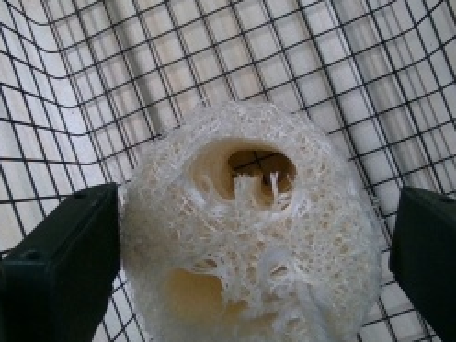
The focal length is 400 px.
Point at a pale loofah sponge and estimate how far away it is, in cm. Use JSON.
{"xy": [250, 249], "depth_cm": 8.7}
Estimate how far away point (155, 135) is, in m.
0.173
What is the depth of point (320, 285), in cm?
8.3
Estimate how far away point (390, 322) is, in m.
0.163
